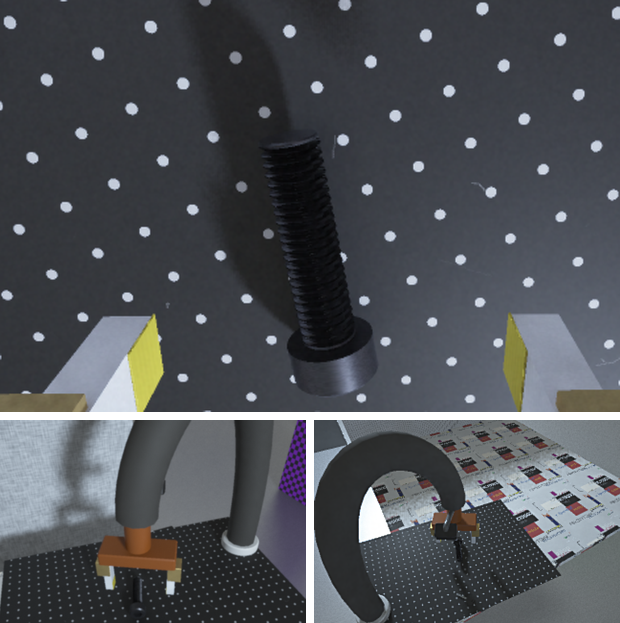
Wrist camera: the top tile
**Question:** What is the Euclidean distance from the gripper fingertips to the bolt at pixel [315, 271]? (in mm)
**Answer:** The bolt at pixel [315, 271] is 30 mm away.

